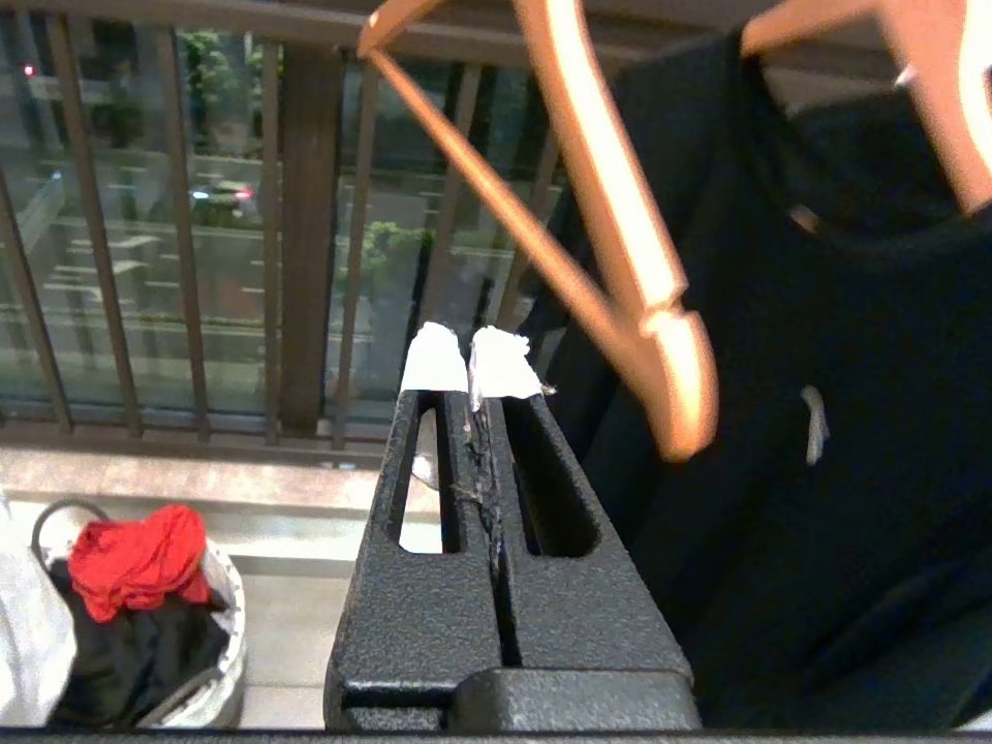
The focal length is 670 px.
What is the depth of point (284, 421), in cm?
127.0
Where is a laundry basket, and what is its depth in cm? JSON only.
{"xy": [200, 706], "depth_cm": 97.5}
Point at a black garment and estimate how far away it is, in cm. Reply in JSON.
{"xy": [145, 652], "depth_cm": 100.1}
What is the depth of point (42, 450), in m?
1.279
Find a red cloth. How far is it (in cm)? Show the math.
Position in the image: (136, 559)
Endpoints: (131, 522), (148, 608)
Span in pixels = sqrt((148 - 131)^2 + (608 - 522)^2) = 88 px
Physical span: about 14.0 cm
Depth = focal length * physical span / span in pixels = 670 * 14.0 / 88 = 106.6 cm
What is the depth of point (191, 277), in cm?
107.6
